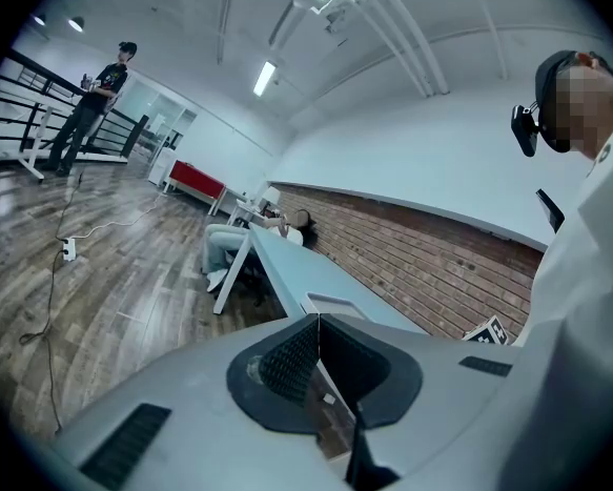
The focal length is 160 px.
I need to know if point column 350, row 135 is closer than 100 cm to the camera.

no

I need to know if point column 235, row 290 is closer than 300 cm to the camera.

yes

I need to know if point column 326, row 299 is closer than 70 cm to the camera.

yes

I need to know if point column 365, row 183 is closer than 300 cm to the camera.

yes

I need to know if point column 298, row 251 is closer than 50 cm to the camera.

no

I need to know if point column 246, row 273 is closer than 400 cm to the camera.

yes

